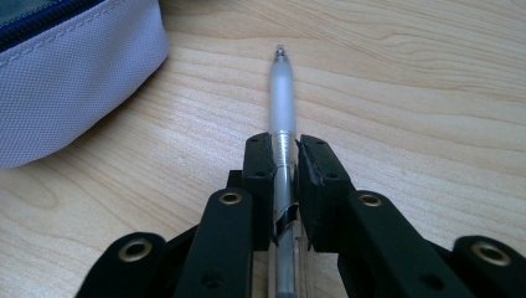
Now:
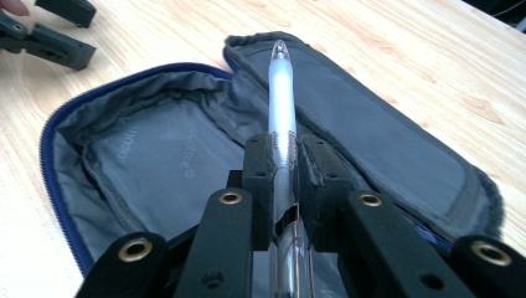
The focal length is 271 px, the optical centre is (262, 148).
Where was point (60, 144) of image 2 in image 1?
out of view
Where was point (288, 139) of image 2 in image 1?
moved
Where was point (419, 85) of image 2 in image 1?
out of view
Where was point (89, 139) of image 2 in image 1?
out of view
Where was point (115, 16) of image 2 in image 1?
out of view
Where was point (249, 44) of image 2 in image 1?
out of view
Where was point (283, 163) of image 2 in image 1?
moved
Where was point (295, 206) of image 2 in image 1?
moved
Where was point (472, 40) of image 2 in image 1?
out of view
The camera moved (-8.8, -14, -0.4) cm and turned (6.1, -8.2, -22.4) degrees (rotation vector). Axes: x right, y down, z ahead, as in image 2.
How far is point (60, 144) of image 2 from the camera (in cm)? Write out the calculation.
In image 1: out of view, so can't triangulate
Estimated depth ≈ 14.1 cm
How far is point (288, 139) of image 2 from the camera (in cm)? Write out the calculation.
In image 1: it moved, so can't triangulate
Estimated depth ≈ 10.4 cm
